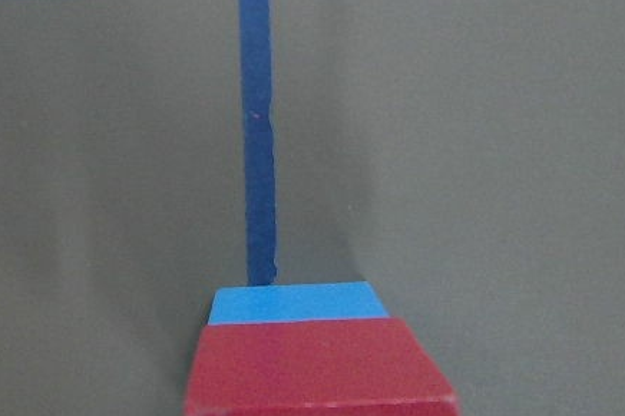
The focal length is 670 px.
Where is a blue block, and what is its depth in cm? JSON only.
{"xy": [296, 303], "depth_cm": 19.7}
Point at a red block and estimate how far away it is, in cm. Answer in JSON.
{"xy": [320, 389], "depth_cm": 13.0}
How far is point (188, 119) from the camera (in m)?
0.217
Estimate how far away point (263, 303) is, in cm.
19.8
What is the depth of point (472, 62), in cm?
21.9
